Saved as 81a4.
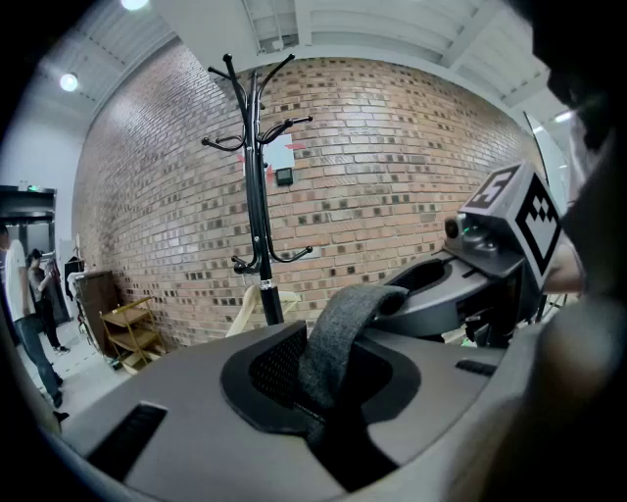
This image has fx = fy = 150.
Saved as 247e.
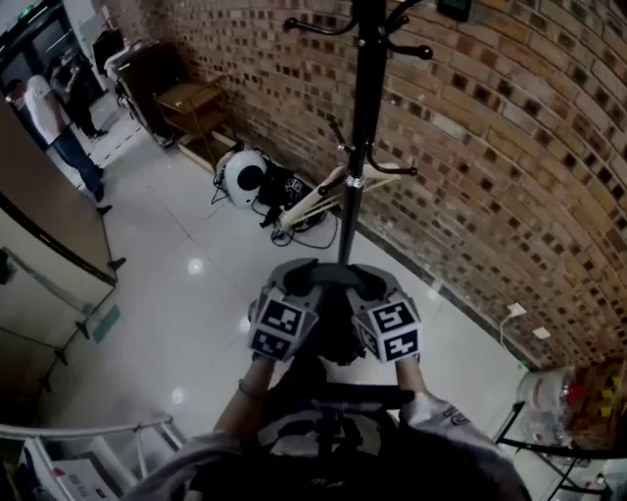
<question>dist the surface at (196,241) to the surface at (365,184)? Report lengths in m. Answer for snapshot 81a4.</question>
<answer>1.030 meters</answer>
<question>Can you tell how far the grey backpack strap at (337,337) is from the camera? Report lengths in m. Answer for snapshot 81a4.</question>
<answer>0.083 meters</answer>
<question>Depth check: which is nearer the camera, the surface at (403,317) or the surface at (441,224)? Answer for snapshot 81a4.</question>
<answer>The surface at (403,317)</answer>
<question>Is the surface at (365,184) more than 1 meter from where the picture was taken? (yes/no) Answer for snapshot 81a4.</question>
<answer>No</answer>
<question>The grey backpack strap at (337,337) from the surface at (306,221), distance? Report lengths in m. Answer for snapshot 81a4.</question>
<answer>0.692 meters</answer>
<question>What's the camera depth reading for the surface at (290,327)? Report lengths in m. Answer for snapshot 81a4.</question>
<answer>0.097 meters</answer>
